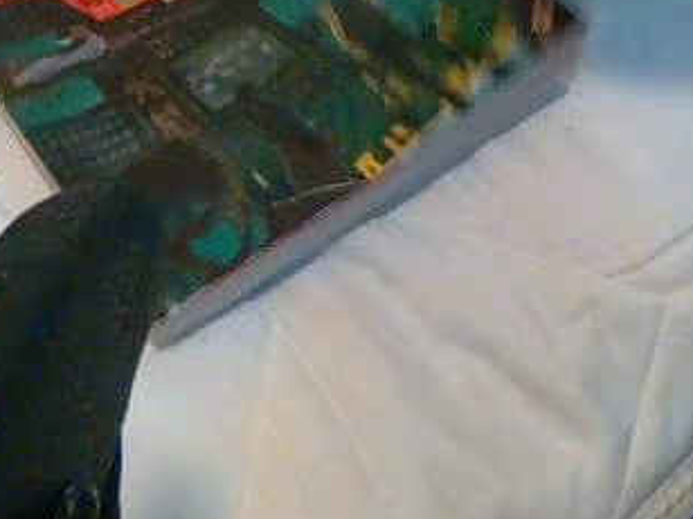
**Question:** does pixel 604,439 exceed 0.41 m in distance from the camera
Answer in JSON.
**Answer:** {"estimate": false}

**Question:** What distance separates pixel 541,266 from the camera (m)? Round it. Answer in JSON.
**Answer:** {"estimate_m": 0.26}

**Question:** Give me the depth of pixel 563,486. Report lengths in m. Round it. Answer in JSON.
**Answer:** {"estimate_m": 0.26}

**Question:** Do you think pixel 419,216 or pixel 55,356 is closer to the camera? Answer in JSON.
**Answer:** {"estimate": "pixel 55,356"}

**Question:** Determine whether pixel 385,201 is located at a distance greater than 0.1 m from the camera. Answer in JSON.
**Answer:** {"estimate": true}

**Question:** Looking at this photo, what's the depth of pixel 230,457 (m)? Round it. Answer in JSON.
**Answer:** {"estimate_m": 0.23}

